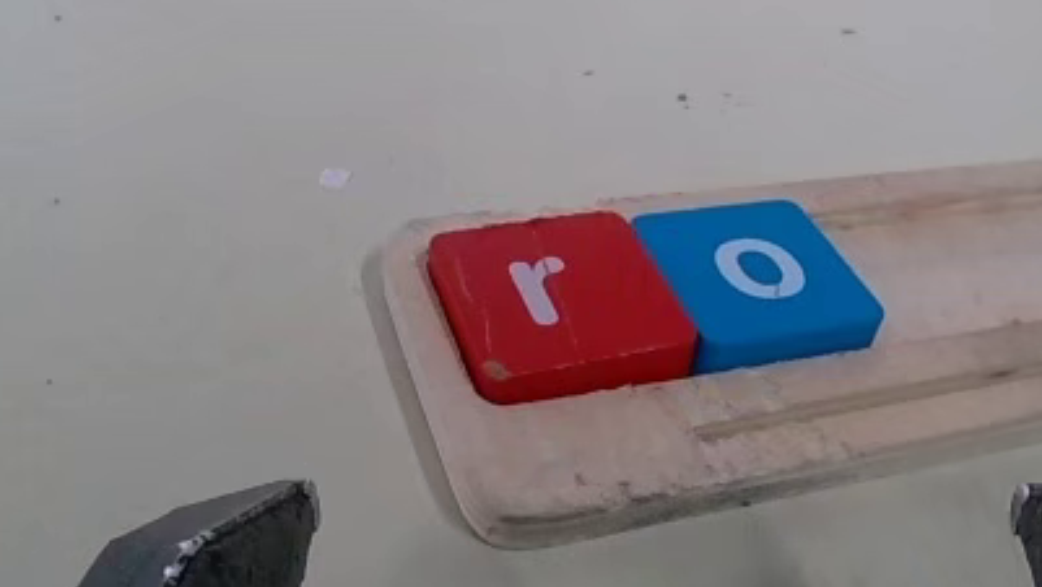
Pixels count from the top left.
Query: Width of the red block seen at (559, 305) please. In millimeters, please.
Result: 32 mm
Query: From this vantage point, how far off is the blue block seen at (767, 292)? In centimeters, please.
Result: 15.1 cm
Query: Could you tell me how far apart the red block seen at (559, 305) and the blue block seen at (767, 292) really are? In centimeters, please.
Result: 3.2 cm
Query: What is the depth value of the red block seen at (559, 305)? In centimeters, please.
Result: 14.2 cm
